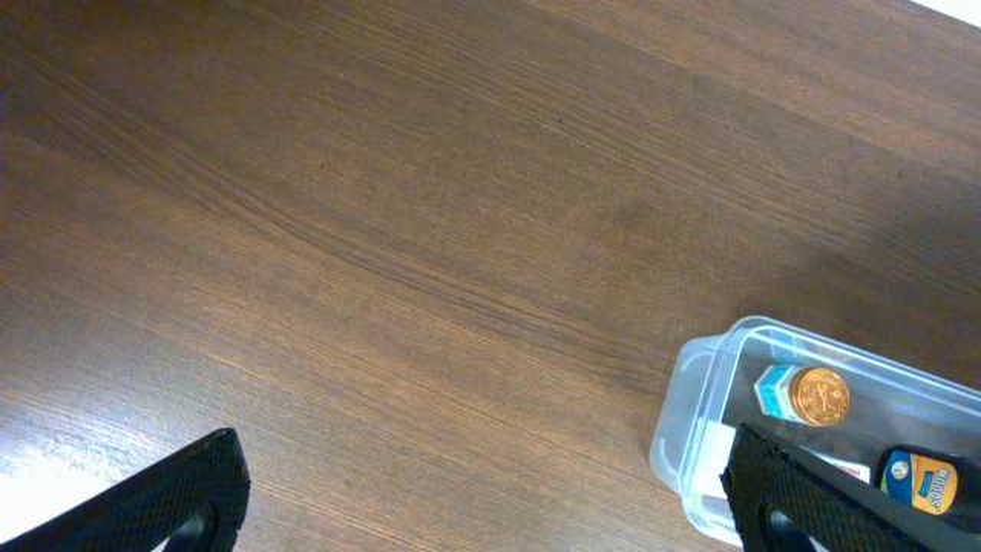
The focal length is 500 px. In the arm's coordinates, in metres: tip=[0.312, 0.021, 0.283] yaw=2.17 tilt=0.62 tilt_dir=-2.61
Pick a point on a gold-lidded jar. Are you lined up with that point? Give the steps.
Gold-lidded jar: at (819, 388)
Where the gripper would land, going straight down: (473, 381)
Gap right in the picture ≈ 0.237 m
Gap up in the picture ≈ -0.002 m
Picture right, in the arm's axes = (cos(yaw), sin(yaw)) = (cos(2.17), sin(2.17)) = (-0.564, 0.826)
Picture up, in the arm's axes = (-sin(yaw), cos(yaw)) = (-0.826, -0.564)
Move = gap right × picture right + gap up × picture up = 0.237 × (-0.564, 0.826) + (-0.002) × (-0.826, -0.564) = (-0.132, 0.197) m
New position = tip + move = (0.312, 0.021) + (-0.132, 0.197) = (0.180, 0.218) m
Length of the move = √((-0.132)² + 0.197²) = 0.237 m
Lined up (within 0.02 m)? 0.237 ≥ 0.02, so no
